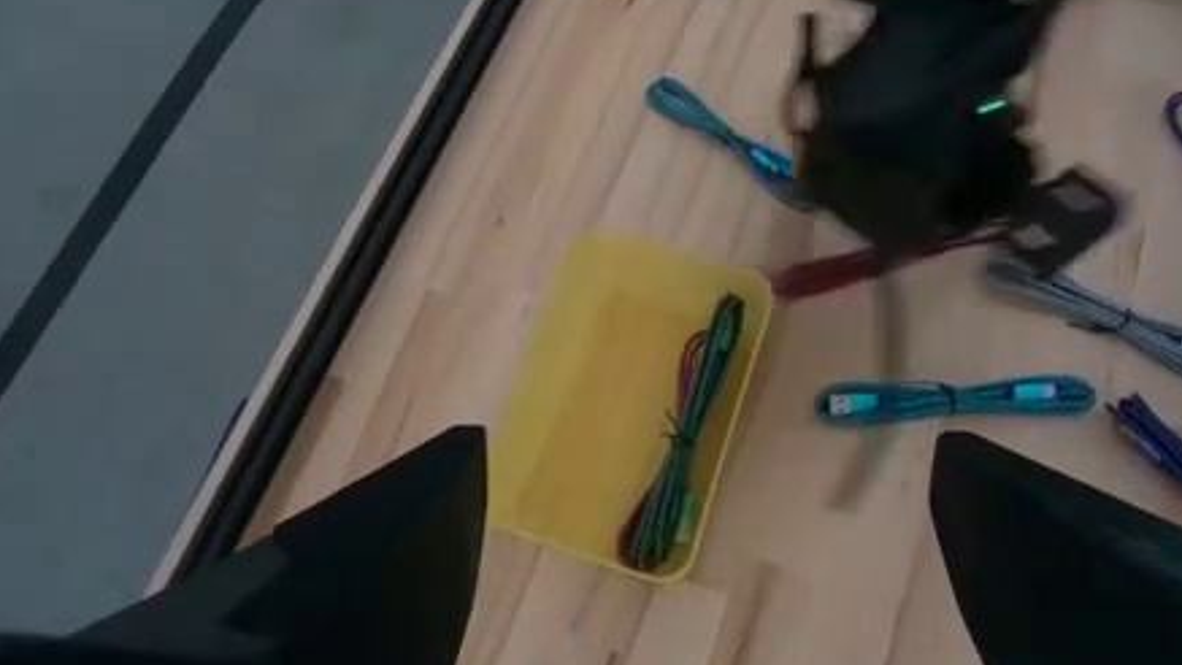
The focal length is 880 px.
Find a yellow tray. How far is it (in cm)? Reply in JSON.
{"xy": [577, 450], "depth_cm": 54.7}
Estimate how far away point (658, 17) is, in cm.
67.9
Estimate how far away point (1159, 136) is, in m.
0.611
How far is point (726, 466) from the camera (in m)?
0.538
